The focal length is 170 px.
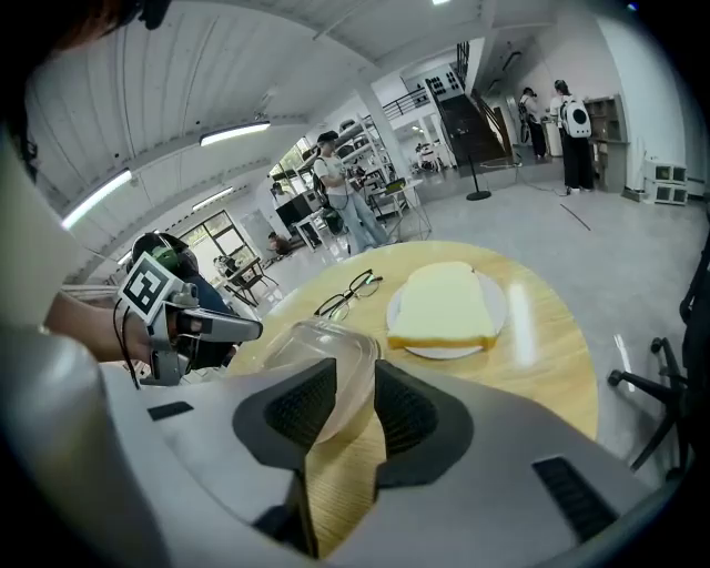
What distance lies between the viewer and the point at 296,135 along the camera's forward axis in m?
3.473

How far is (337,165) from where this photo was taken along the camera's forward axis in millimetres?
1699

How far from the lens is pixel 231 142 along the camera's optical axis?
2.272m

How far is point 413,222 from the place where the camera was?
8.274 feet

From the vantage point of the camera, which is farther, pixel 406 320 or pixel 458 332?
pixel 406 320

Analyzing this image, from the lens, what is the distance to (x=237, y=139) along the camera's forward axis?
2.306 m

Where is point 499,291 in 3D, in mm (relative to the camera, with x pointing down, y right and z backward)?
(17, 181, -174)

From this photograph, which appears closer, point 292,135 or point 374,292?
point 374,292

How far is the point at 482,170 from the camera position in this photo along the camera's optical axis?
246.7 centimetres

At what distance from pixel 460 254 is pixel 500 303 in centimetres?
14.4

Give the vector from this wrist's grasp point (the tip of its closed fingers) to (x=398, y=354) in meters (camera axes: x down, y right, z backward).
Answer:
(0.041, 0.059, -0.086)

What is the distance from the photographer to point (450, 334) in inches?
6.12

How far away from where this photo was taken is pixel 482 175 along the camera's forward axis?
2.234 meters

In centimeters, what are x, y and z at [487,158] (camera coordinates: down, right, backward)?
(-310.9, 339.0, -311.5)

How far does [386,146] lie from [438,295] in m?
3.561

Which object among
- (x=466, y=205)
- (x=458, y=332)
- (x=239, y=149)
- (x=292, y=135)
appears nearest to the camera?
(x=458, y=332)

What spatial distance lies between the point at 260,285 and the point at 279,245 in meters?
1.604

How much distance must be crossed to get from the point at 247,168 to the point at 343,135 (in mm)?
2978

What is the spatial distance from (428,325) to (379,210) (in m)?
3.220

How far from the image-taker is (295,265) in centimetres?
374.5

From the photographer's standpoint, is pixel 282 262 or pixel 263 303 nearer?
pixel 263 303

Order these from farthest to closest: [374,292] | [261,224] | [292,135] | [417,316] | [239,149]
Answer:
[261,224]
[292,135]
[239,149]
[374,292]
[417,316]

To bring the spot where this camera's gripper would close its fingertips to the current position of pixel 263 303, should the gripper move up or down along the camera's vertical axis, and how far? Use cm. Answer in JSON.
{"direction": "down", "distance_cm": 40.8}

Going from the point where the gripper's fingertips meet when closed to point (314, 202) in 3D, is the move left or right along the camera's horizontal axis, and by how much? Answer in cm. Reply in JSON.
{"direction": "left", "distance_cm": 86.3}

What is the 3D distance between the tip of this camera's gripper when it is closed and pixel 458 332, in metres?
0.121

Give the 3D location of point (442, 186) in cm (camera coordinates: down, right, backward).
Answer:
(-175.9, 164.9, -279.9)

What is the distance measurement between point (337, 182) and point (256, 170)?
157.61 inches
